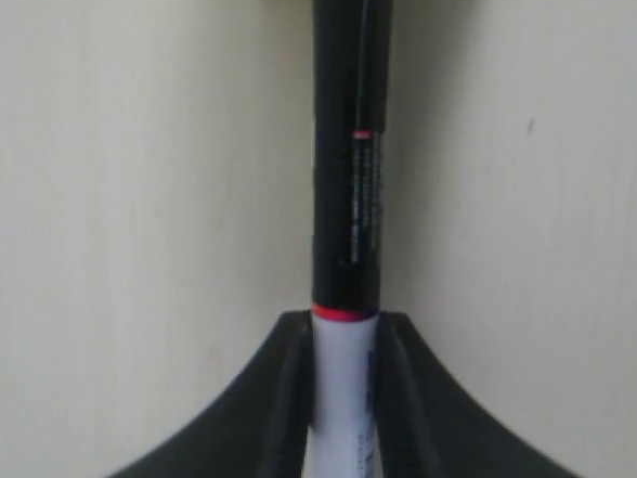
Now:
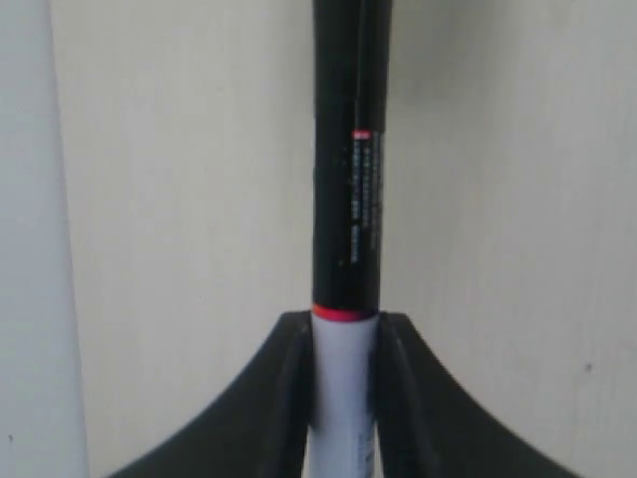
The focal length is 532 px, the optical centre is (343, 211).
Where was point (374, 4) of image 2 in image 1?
moved
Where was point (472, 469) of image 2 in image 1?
on the gripper
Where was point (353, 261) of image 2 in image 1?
moved
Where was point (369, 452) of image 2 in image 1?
moved
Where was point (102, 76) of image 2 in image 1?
out of view
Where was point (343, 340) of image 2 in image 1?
moved
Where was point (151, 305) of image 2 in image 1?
[19, 15]
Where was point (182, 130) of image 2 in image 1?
out of view
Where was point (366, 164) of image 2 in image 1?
moved
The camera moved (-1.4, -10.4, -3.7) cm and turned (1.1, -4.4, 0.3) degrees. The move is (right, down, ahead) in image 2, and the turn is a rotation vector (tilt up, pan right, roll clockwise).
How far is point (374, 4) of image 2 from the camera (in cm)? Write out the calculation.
In image 1: it moved, so can't triangulate
Depth by eye ≈ 9.0 cm
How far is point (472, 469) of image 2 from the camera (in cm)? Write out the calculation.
In image 1: it moves with the camera, so can't triangulate
Depth by eye ≈ 6.4 cm
